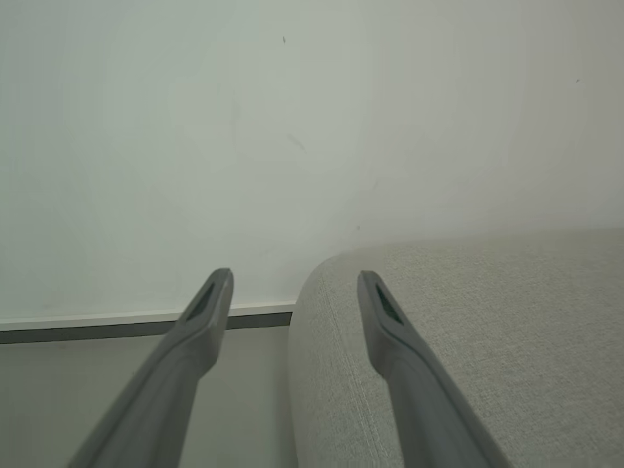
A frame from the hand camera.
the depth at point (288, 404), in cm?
56.9 centimetres
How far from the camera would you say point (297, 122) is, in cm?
56.9 centimetres
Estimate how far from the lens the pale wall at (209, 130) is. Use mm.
552 millimetres
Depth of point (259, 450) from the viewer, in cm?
49.1 centimetres
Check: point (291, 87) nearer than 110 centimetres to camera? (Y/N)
Y
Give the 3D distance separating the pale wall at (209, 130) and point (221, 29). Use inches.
5.9 inches
